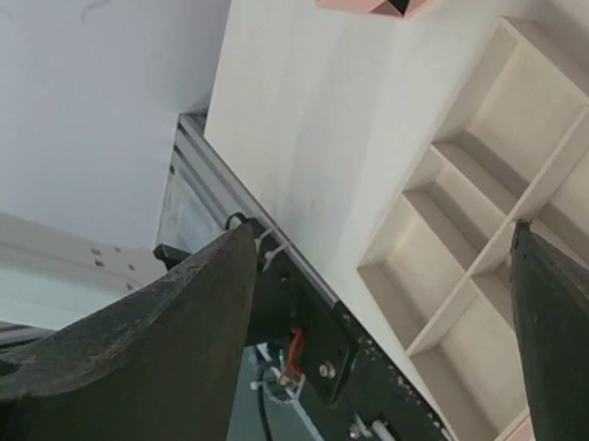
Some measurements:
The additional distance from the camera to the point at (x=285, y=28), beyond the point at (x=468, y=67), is 7.5 inches.
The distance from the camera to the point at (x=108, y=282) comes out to 18.6 inches.
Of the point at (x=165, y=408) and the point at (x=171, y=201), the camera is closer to the point at (x=165, y=408).
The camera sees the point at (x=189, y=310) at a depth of 4.1 inches.
